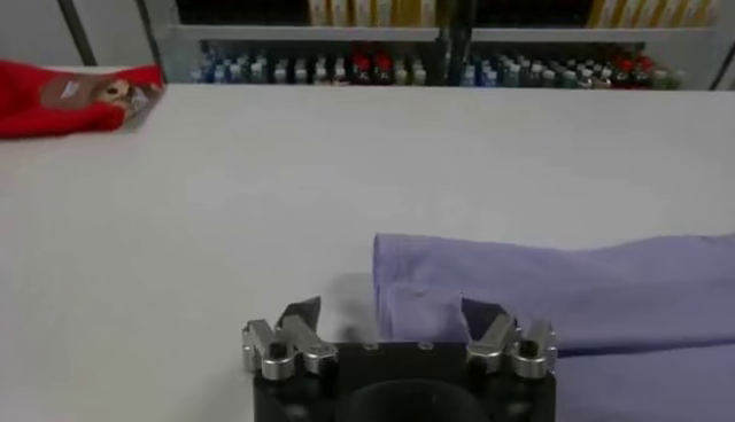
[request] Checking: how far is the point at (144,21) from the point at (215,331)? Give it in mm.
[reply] 1241 mm
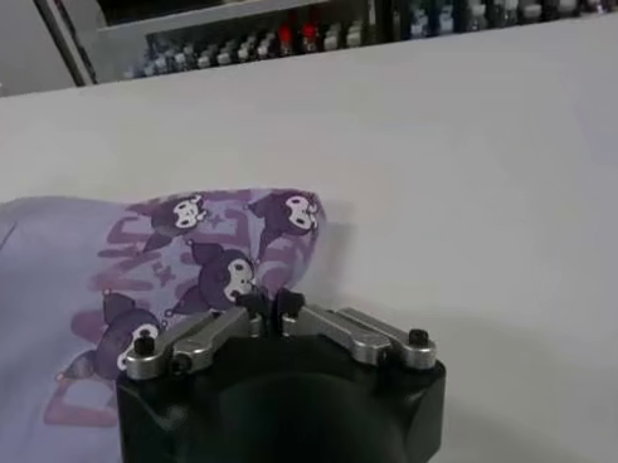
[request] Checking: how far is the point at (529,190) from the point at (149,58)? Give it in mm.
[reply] 1600 mm
